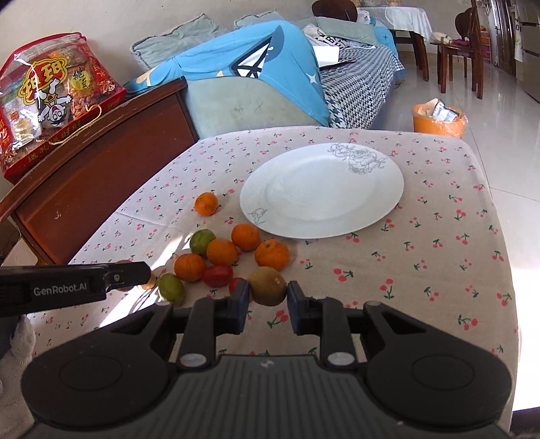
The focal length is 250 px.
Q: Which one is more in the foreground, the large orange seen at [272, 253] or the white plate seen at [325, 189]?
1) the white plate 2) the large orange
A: 2
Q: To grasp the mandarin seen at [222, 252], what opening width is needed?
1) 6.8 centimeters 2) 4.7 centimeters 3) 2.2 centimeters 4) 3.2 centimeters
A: 4
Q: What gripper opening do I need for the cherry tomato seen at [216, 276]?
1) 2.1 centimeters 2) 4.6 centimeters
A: 1
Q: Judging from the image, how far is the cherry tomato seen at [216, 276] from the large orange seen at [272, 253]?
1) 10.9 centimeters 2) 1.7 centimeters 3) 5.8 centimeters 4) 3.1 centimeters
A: 3
